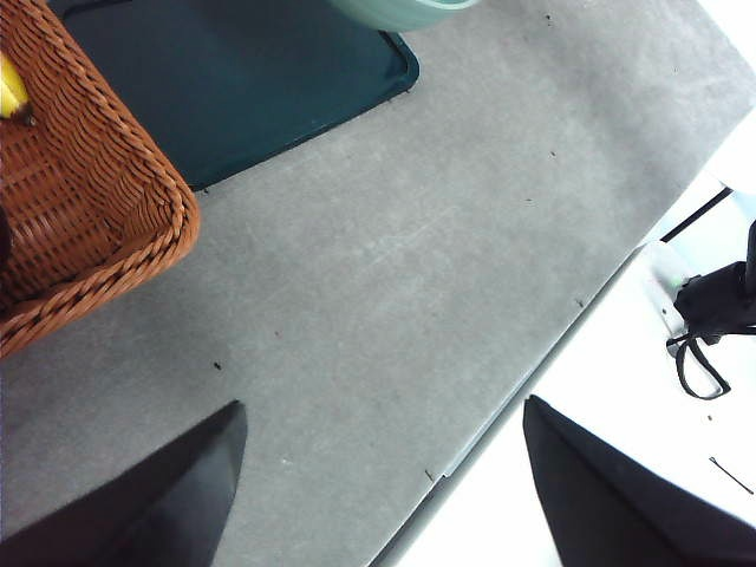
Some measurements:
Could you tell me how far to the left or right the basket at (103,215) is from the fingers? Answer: It comes to 17.2 centimeters left.
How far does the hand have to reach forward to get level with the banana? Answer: 21.4 centimeters.
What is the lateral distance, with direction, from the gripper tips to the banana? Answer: 21.0 centimeters left, more or less.
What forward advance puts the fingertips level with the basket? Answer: About 21.4 centimeters along the axis.
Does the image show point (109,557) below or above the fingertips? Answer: In the image, point (109,557) is below the fingertips.
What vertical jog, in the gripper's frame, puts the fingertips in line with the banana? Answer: 6.4 centimeters up.
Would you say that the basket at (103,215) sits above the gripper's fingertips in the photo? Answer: Yes.
